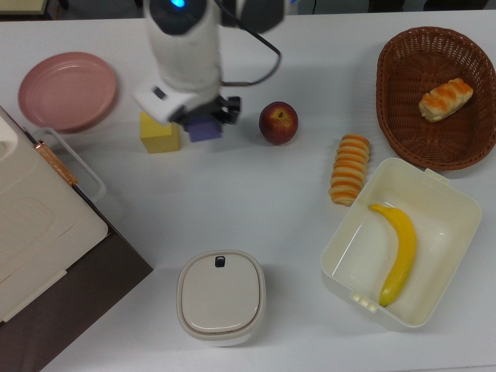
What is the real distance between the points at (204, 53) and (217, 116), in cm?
23.4
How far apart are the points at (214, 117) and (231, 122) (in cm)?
4.1
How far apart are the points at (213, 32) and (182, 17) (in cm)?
4.8
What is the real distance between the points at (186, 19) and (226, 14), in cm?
9.6
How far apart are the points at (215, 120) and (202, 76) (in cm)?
18.2
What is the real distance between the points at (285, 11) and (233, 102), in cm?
19.8
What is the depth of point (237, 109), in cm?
76.6
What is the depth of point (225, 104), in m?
0.762
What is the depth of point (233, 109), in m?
0.766
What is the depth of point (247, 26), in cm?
61.9
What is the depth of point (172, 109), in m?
0.638
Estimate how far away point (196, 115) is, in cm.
72.3
